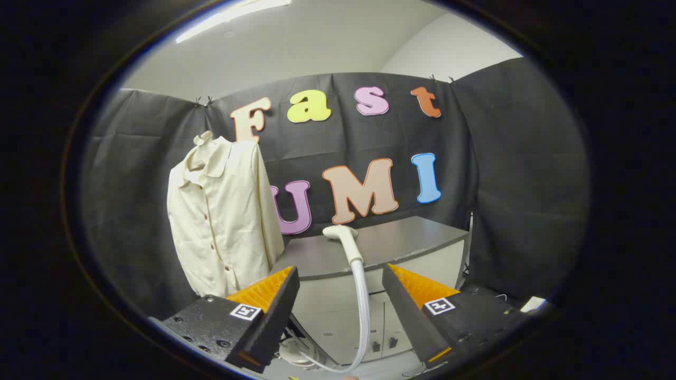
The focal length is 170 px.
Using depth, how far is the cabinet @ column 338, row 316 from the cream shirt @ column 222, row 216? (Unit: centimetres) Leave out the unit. 44.9
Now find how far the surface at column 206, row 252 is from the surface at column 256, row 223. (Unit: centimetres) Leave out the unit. 23.2
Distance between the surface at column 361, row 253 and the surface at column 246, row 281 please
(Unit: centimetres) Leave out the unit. 34.8
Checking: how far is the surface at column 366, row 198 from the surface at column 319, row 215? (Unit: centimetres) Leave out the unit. 24.1
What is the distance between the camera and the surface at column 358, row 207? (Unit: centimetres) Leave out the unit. 80.3
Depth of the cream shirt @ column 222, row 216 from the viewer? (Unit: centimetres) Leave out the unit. 37.9
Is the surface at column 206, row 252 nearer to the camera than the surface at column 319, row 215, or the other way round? surface at column 206, row 252
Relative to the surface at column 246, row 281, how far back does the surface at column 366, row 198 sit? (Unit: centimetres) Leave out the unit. 43.0
